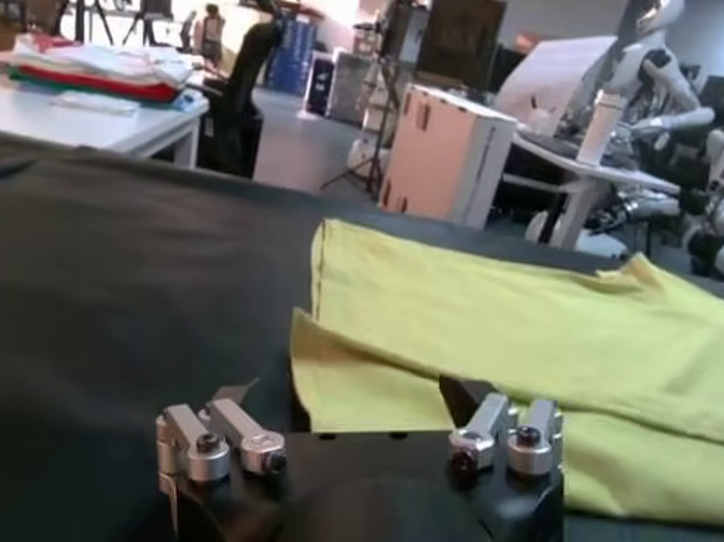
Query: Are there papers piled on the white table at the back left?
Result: Yes, there are.
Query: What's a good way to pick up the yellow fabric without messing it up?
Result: Grip it gently by an edge and lift slowly so the layers stay together.
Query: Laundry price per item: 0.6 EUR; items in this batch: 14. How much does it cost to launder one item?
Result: 0.6 EUR
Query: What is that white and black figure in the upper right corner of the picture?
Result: A humanoid robot
Query: Does the surface at 630,75 appear closer to the camera than the shirt seen at 553,346 in this picture? Write 1 for yes and 0 for no.
Result: 0
Query: Along the viewing direction, how far away is the surface at 347,229? Answer in a sentence.
Result: The distance between the lens and the surface at 347,229 is 517 mm.
